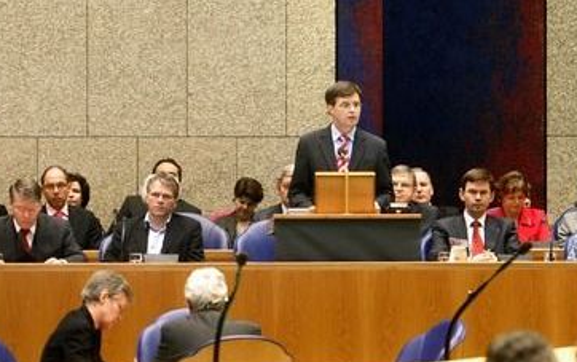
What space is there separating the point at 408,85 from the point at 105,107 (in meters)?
2.52

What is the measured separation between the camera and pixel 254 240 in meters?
10.7

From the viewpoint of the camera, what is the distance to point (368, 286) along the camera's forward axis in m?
10.2

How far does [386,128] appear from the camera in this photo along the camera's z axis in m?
13.9

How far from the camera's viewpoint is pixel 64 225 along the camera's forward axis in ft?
36.5

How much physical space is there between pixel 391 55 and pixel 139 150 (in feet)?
7.34

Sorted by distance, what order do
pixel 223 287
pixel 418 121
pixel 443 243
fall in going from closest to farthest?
pixel 223 287
pixel 443 243
pixel 418 121

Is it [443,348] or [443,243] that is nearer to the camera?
[443,348]

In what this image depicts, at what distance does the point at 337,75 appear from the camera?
14698mm

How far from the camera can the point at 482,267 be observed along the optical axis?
399 inches

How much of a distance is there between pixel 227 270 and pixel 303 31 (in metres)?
5.15

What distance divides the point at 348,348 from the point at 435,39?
4379mm

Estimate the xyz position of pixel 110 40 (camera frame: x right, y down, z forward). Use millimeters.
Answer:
(-1395, -1102, 14948)

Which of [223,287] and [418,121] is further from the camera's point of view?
[418,121]

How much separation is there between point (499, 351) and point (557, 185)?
35.4 ft

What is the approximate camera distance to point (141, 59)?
589 inches

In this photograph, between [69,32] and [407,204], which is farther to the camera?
[69,32]

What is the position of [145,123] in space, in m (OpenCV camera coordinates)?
(-1.12, -0.45, 14.91)

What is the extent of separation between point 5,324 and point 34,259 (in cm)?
92

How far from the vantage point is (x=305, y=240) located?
1030 cm

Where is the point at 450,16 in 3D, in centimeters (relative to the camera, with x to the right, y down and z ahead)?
(119, -121, 1395)

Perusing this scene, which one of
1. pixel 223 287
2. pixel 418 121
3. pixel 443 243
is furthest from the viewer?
pixel 418 121

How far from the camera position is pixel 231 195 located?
14771mm
